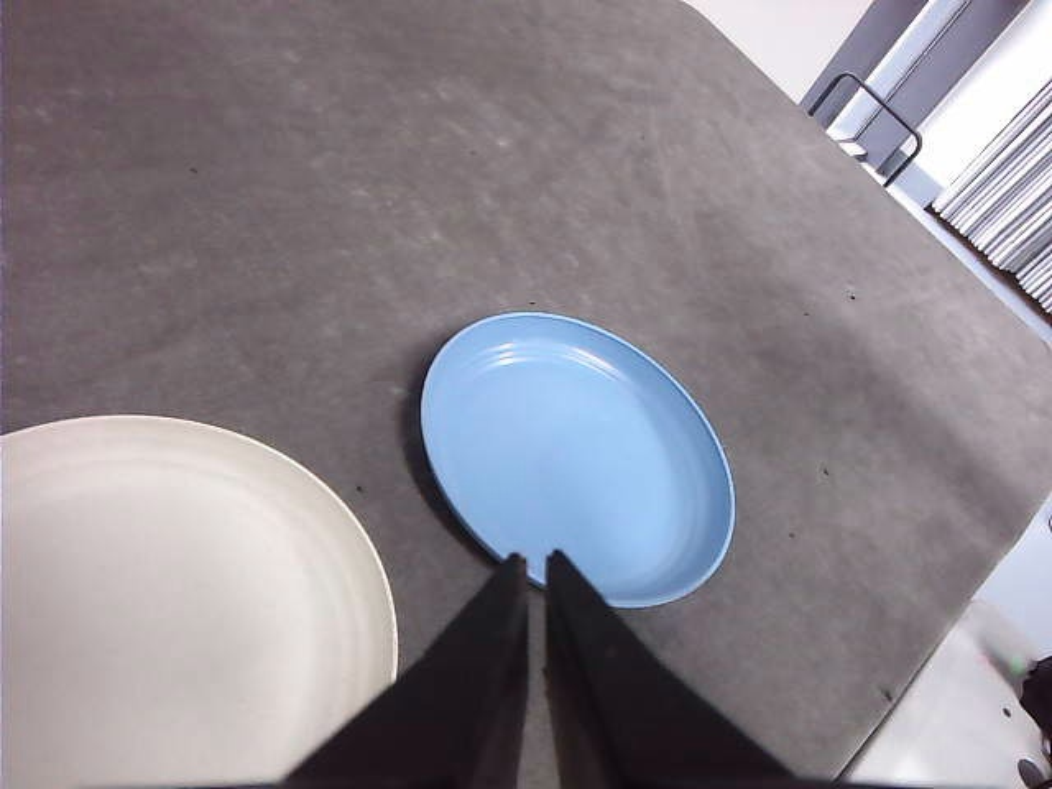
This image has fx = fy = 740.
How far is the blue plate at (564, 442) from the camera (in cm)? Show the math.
Physical size ≈ 19.7 cm
Edges: (432, 365), (724, 555)
Size in the image = √((724 - 432)² + (555 - 365)²) = 348 px
Depth = focal length × physical size / size in the image = 740 × 19.7 / 348 = 41.9 cm
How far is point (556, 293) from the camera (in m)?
0.547
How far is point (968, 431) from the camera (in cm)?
67.4
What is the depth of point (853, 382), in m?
0.642
